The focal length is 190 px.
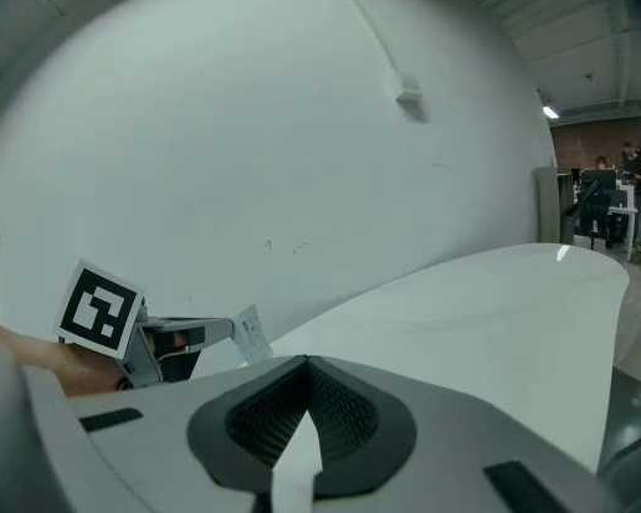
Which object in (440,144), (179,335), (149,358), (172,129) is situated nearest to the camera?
(149,358)

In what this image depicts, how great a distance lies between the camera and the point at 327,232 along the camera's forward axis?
484mm

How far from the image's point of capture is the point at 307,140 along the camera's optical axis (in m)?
0.432

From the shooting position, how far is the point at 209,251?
1.360 ft

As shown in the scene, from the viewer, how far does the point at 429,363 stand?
0.825 feet

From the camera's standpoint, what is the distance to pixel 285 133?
41.5cm

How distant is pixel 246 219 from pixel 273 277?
160 mm

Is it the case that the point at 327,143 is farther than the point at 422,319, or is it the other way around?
the point at 327,143

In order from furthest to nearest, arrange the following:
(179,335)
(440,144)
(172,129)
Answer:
(440,144)
(172,129)
(179,335)

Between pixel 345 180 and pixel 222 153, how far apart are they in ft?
1.031

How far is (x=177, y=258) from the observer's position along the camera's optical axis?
15.55 inches

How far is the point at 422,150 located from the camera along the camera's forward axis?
51.9 cm

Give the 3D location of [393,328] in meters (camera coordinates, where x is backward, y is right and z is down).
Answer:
(-0.357, 0.149, 0.146)

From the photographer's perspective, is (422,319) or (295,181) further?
(295,181)

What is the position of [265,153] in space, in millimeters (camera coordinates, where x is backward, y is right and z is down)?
(-412, -131, -251)

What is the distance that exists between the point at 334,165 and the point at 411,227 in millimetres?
296

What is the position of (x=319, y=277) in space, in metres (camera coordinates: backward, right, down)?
(-0.498, -0.002, 0.057)

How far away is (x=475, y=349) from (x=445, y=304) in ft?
0.476

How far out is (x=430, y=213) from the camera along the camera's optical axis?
559 millimetres

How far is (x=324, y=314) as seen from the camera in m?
0.471

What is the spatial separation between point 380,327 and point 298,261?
9.83 inches

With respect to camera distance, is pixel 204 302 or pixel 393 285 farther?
pixel 393 285

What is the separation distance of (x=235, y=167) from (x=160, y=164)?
0.194m
